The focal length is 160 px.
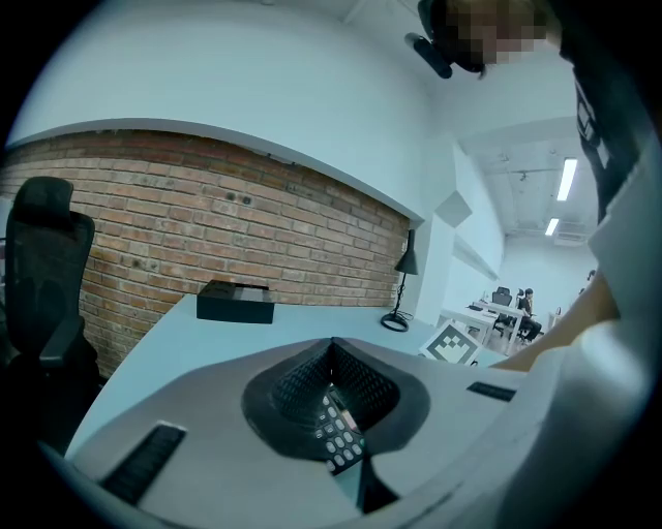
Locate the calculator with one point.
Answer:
(338,433)

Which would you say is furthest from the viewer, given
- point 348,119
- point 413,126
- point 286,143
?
point 413,126

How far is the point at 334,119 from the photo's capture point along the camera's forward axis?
58.1 cm

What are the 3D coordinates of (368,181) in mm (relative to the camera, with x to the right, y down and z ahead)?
(190, -397, 708)

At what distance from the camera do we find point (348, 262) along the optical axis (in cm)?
86.2

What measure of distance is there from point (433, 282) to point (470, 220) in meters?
1.256

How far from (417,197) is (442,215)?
25.6 cm

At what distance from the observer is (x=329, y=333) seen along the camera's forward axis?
53.3 centimetres

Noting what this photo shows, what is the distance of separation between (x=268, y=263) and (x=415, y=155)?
45.32 inches

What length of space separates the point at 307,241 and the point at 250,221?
0.273 m

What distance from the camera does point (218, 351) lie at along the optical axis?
29.1cm

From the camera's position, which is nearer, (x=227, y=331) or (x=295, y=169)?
(x=227, y=331)

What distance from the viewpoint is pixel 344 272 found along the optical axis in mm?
861

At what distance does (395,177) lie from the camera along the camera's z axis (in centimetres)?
79.5

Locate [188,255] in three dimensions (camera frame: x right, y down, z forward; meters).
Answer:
(-0.575, -0.024, 0.505)

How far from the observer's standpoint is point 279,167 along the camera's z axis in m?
0.634

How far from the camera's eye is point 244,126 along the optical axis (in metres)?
0.425

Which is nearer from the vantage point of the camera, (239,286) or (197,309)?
(197,309)
